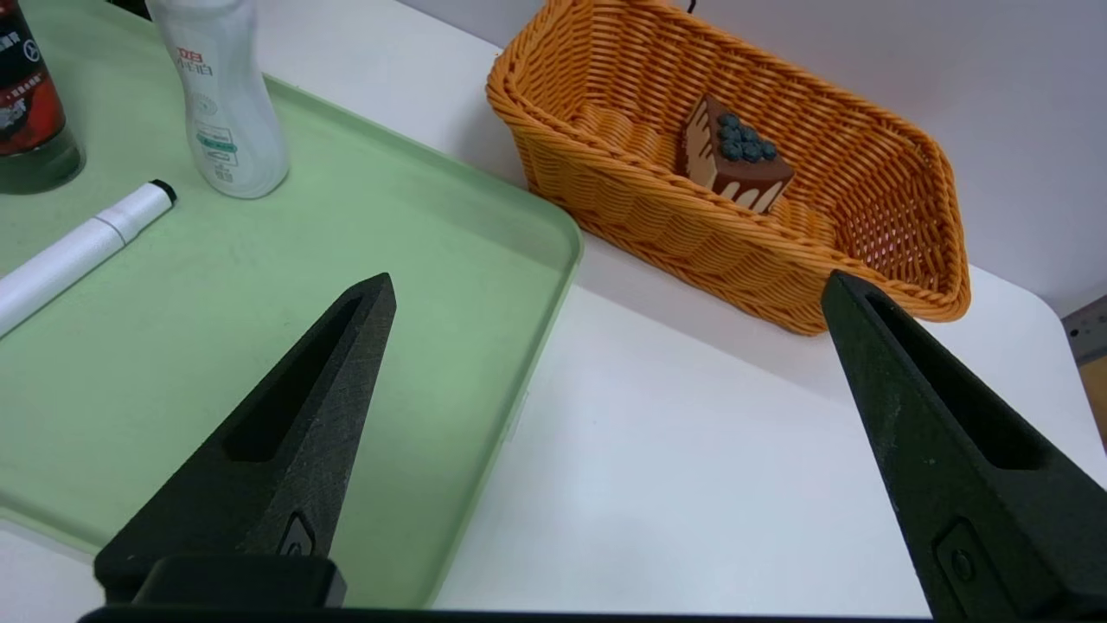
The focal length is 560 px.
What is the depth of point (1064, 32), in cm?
35.1
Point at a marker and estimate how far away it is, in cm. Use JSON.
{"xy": [67, 260], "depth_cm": 25.3}
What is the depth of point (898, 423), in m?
0.091
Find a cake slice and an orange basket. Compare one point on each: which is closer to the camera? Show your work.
Cake slice: pixel (728, 158), depth ≈ 36.6 cm
Orange basket: pixel (601, 76), depth ≈ 43.4 cm
Comparison: 36.6 < 43.4
Answer: cake slice
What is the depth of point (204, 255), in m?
0.289
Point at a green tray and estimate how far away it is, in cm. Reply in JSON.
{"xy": [136, 360], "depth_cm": 25.1}
